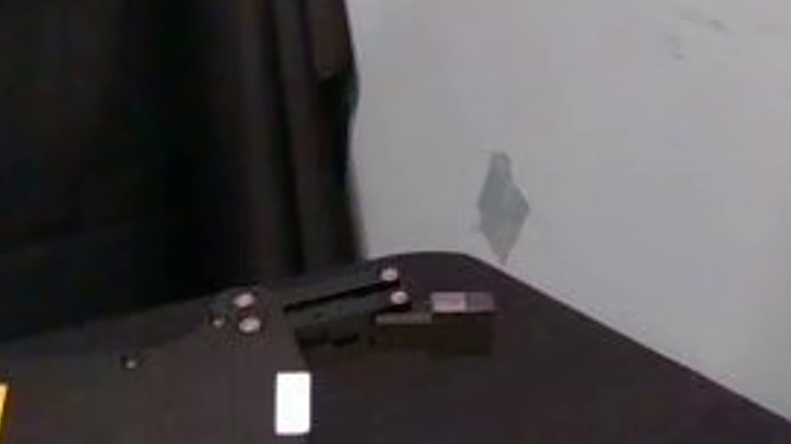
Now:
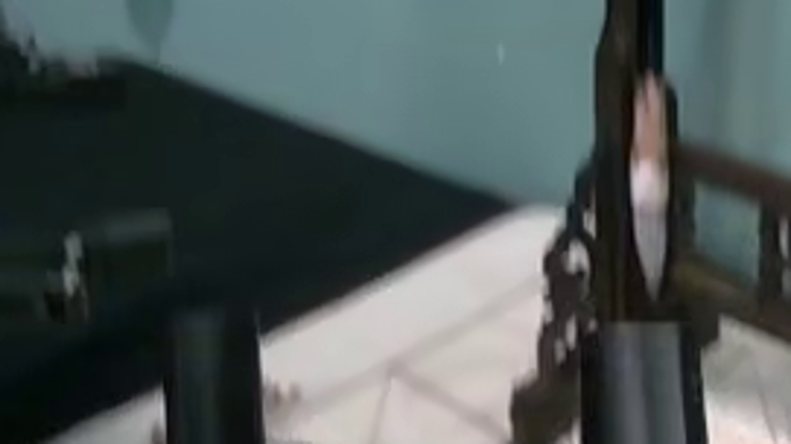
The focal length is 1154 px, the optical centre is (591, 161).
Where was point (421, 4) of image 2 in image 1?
out of view
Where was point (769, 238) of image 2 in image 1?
out of view
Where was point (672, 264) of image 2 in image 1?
out of view
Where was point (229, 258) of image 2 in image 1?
out of view
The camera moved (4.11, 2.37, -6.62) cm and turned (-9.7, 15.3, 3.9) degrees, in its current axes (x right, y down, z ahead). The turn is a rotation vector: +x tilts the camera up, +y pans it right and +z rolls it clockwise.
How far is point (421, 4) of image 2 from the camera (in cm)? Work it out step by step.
Same point in image 1: out of view, so can't triangulate
Depth ≈ 59.3 cm
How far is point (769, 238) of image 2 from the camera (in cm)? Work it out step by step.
Same point in image 1: out of view, so can't triangulate
Depth ≈ 36.3 cm
